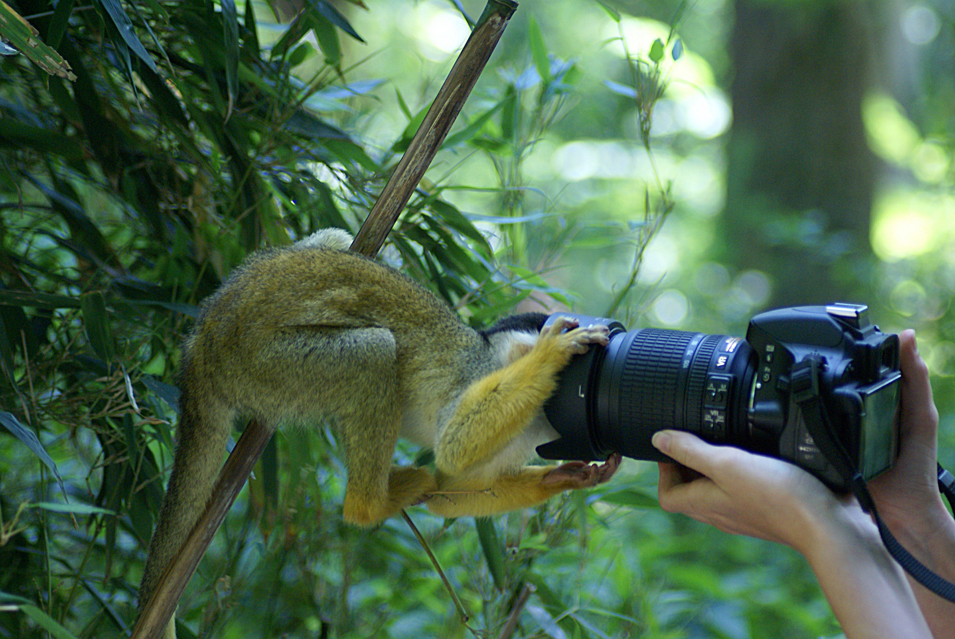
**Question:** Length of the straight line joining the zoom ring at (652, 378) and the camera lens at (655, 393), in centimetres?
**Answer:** Close to 1.0 cm.

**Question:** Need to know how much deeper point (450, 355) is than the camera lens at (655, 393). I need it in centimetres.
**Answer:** Point (450, 355) sits 10.4 cm further back.

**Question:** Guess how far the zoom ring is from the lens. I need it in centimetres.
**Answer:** 65.9 cm.

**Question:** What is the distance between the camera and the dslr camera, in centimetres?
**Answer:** It's roughly 63.5 cm from the lens.

